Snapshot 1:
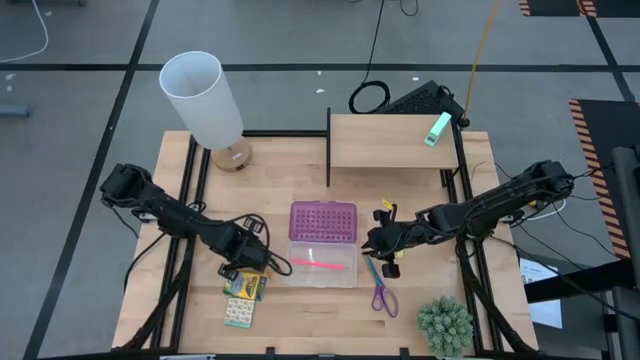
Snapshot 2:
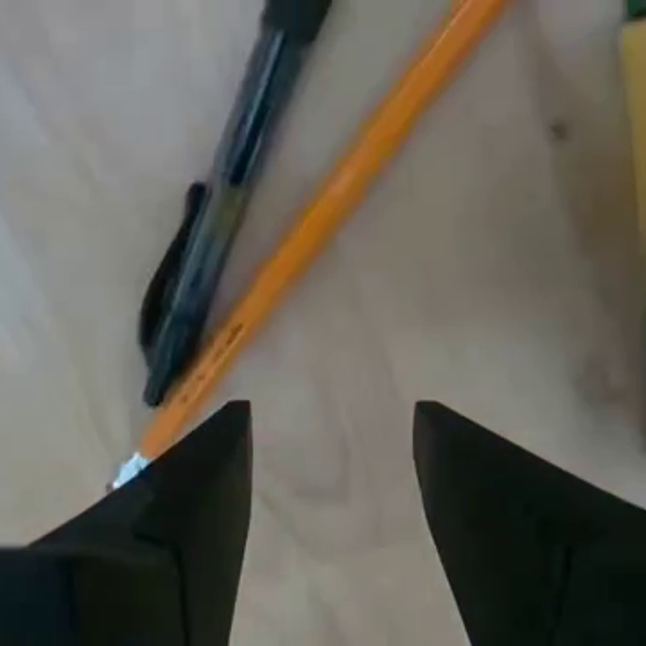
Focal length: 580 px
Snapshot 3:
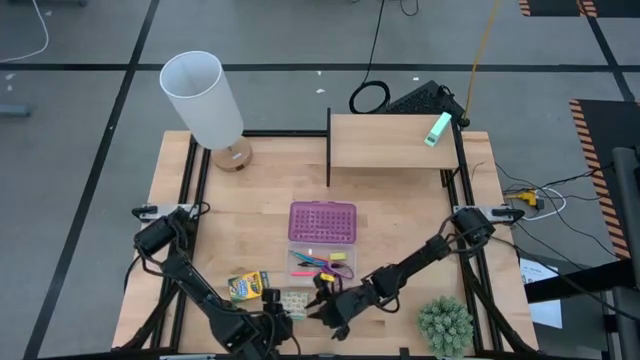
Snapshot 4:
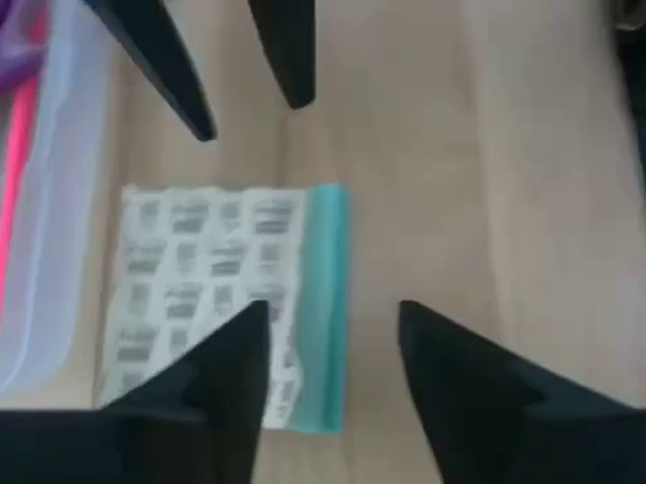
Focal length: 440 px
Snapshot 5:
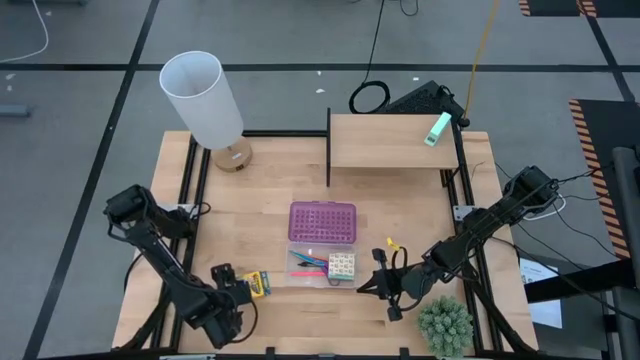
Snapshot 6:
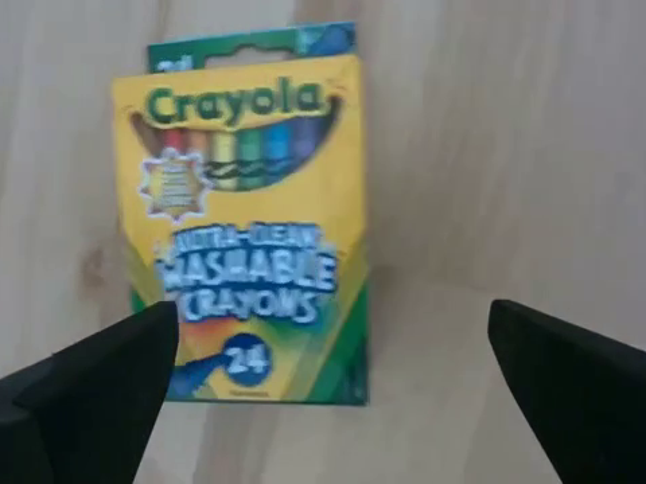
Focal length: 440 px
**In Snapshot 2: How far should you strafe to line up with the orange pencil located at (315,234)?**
left 0.3 centimetres

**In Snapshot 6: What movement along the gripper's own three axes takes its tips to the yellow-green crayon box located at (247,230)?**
left 2.4 centimetres, up 1.7 centimetres, forward 2.3 centimetres

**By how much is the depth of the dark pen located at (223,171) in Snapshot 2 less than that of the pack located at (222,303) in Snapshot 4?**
2.7 centimetres

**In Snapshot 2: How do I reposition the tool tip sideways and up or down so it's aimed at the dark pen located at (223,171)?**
left 2.3 centimetres, up 4.4 centimetres

